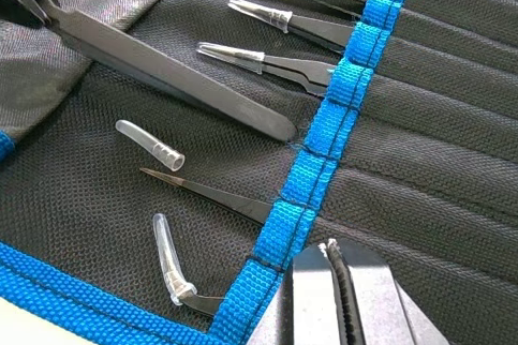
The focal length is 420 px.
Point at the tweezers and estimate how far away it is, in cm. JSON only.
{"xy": [328, 34], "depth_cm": 15.0}
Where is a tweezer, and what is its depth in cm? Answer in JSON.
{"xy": [310, 73], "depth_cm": 14.1}
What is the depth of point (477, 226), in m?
0.12
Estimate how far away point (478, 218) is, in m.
0.12
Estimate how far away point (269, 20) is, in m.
0.15
